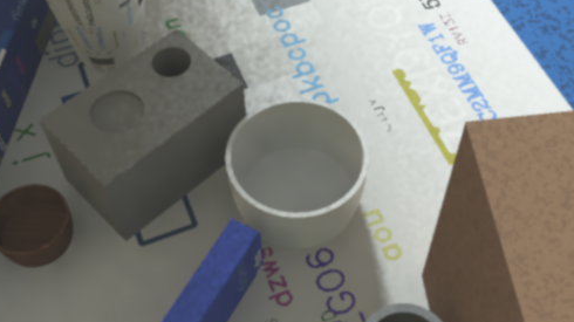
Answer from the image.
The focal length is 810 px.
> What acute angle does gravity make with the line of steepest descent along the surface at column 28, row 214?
89°
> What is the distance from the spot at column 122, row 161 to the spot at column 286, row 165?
8.2 cm
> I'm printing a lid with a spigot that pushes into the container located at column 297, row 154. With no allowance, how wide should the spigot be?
5.6 cm
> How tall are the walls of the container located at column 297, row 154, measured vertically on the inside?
3.2 cm
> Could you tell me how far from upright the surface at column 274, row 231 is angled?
5°
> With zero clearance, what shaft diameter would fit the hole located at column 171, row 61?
1.7 cm
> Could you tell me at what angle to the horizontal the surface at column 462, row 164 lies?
90°
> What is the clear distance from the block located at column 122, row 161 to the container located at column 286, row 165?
0.6 cm
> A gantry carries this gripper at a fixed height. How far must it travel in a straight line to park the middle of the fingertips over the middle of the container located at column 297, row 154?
16.1 cm
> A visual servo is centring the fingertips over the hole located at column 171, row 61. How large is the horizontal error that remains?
19.3 cm
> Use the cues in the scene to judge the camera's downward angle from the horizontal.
57°
